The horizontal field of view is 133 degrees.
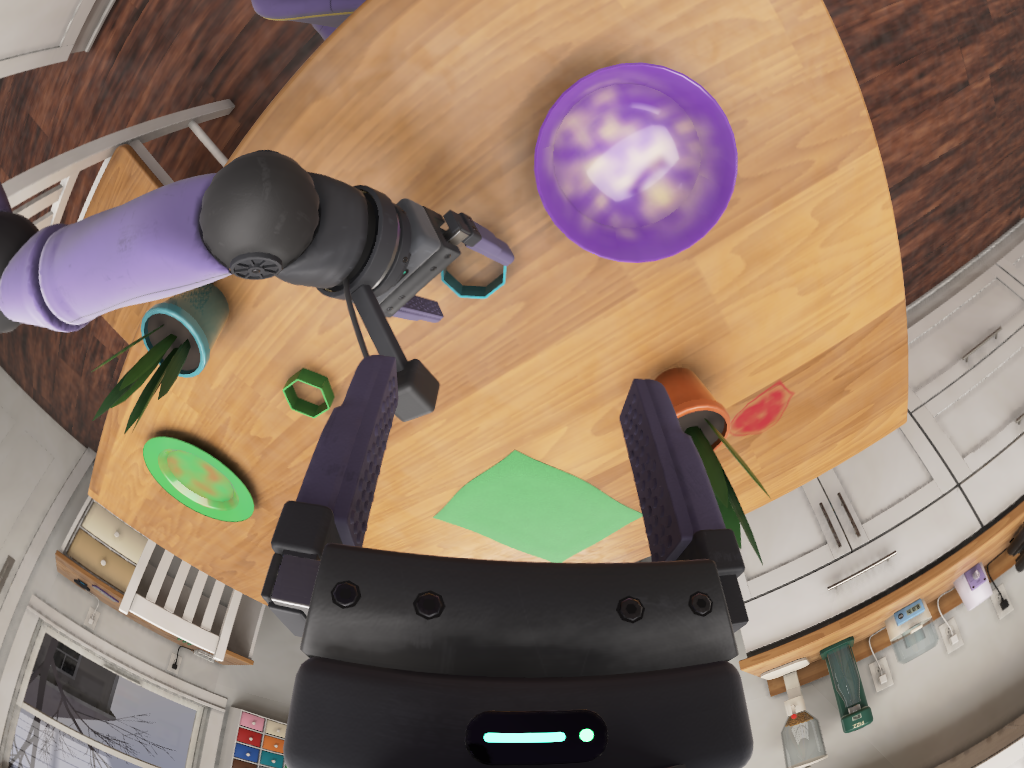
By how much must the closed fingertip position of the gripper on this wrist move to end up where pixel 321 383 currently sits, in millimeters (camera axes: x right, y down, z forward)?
(-210, -2, 325)

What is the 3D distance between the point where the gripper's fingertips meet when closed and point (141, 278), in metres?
0.199

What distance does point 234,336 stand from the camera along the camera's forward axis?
16.85 inches

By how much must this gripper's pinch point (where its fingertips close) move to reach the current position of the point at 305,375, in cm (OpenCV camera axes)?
(-22.9, -1.1, 32.1)

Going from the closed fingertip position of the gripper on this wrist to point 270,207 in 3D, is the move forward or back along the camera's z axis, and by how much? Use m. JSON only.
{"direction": "forward", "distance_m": 0.035}

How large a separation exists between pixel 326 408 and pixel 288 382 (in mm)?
54

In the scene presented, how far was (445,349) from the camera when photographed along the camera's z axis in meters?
0.445

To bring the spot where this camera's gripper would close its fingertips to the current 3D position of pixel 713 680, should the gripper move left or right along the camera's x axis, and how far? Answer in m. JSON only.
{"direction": "right", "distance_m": 0.030}

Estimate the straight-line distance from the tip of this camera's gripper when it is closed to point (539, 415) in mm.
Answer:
377

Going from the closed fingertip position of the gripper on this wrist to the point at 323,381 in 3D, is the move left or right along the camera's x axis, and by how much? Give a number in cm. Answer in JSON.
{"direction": "left", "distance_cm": 20.9}

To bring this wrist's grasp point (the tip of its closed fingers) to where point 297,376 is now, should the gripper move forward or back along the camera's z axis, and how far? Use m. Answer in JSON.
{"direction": "forward", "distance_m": 0.317}

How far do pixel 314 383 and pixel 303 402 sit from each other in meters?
0.053

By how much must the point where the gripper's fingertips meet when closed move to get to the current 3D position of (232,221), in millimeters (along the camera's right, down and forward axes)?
(-125, -73, 29)

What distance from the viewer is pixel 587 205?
32.9cm

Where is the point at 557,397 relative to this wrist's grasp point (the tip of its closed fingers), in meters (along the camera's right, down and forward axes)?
(0.050, 0.014, 0.357)

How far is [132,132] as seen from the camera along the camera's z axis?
526mm

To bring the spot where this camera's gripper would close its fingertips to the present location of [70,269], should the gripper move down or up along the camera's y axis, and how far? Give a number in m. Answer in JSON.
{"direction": "up", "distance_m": 0.063}

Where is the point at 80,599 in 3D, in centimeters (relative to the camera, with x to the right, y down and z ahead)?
(-228.8, 114.2, 132.7)

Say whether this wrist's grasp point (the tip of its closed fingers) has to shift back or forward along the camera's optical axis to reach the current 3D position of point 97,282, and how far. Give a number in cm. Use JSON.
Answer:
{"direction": "forward", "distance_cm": 2.5}

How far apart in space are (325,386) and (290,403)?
0.054 m
